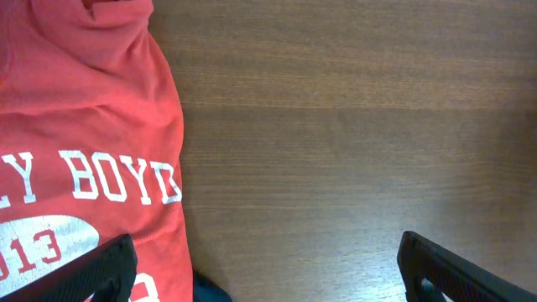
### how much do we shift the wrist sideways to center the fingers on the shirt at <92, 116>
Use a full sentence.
In the left-right direction, the shirt at <92, 116> is displaced from the claw by 14.0 centimetres to the left.

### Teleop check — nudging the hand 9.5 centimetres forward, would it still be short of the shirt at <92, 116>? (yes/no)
Yes

